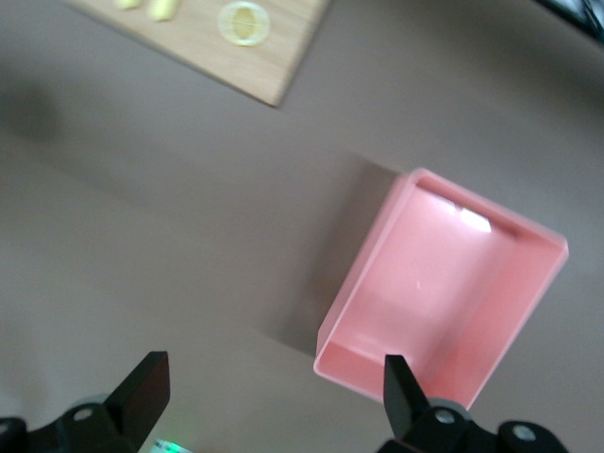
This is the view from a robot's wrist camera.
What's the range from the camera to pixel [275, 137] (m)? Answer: From where the picture was taken, pixel [275, 137] is about 0.562 m away.
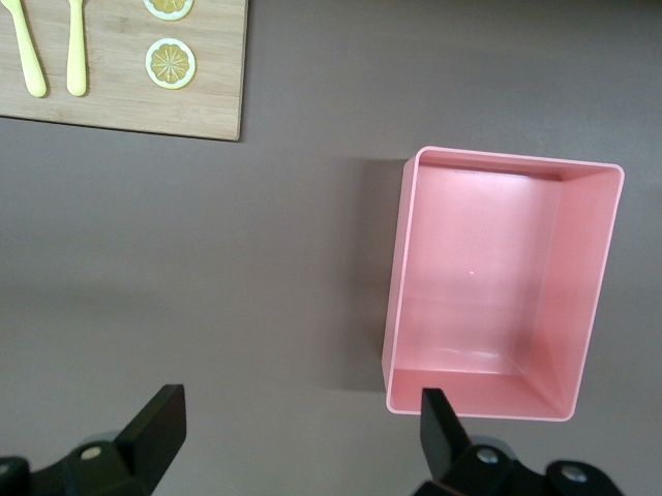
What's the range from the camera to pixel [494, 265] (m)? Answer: From where the picture was taken, pixel [494, 265] is about 0.567 m away.
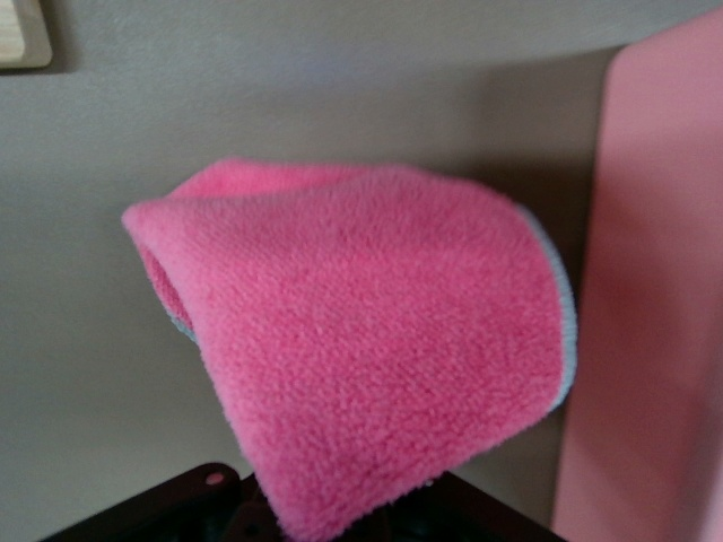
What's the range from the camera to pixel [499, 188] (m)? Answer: From where the picture was taken, pixel [499, 188] is about 0.197 m away.
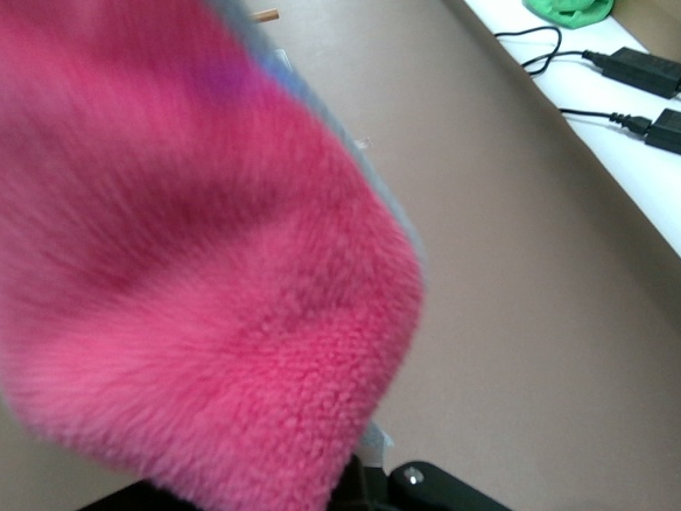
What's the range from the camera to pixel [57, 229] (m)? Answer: From where the picture was taken, pixel [57, 229] is about 0.140 m away.
